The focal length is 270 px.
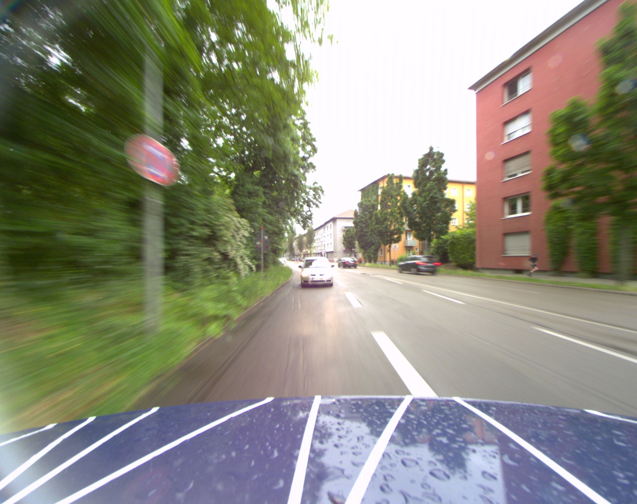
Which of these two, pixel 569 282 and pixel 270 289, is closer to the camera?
pixel 270 289

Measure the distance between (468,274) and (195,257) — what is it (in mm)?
19007

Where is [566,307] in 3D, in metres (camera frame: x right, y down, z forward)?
(7.31, 1.63, 7.93)

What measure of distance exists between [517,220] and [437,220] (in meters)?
5.99

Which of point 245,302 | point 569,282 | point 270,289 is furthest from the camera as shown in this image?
point 569,282

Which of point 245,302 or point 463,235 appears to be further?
point 463,235

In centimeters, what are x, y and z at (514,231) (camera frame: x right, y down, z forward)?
(1384, -144, 1919)

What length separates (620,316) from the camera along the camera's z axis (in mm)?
6799

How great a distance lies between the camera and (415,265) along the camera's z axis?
21591mm

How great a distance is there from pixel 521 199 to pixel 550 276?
5662 millimetres

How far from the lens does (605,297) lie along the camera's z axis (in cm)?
980

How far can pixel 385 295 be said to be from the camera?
1076 centimetres

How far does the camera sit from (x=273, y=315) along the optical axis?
789 centimetres

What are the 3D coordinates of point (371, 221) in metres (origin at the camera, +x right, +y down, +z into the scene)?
(8.77, -4.97, 44.80)

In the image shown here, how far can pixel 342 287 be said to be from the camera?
45.8ft

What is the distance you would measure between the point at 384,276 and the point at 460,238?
9543mm

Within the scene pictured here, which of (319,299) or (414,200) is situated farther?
(414,200)

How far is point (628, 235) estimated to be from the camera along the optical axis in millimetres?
10771

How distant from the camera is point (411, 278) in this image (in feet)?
60.1

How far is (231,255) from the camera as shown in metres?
11.5

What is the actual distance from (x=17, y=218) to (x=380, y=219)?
3479 centimetres

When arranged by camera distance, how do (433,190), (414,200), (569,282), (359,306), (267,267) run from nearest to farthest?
1. (359,306)
2. (569,282)
3. (267,267)
4. (433,190)
5. (414,200)

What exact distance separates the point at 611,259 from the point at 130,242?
2104cm
